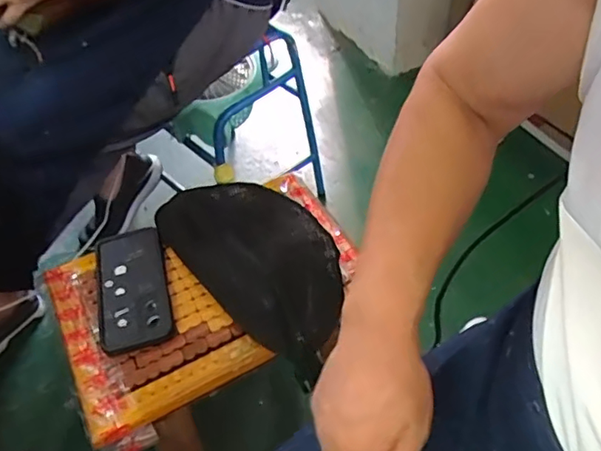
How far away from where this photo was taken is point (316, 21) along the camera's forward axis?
92.09 inches

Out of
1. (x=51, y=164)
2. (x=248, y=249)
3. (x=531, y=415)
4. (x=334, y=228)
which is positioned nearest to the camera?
(x=531, y=415)

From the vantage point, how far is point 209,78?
941 millimetres

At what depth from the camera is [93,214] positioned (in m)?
1.335

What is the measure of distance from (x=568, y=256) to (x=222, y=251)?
40.6 cm

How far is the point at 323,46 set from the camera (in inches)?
86.22

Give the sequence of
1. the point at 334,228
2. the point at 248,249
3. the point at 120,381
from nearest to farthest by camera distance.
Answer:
1. the point at 120,381
2. the point at 248,249
3. the point at 334,228

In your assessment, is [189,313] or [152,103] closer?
[189,313]

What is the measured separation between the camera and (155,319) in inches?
24.48

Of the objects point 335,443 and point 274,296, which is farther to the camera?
point 274,296

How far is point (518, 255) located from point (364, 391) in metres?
0.298

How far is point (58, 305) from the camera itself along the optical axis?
0.658m

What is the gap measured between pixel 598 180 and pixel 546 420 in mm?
142

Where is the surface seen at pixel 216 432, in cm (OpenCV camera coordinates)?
(-15.5, 38.1, 103.0)

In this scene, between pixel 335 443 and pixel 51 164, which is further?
pixel 51 164

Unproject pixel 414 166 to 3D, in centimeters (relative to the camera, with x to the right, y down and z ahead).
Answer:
(8.8, -4.5, 42.3)

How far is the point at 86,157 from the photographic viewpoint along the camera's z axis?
34.92 inches

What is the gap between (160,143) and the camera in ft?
4.249

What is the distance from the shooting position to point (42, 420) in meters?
1.070

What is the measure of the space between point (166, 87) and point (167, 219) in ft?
0.910

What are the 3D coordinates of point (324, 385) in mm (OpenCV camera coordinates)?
(17, 115, 398)

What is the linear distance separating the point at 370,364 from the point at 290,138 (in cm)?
140.2

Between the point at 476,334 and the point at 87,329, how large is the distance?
42.9 centimetres
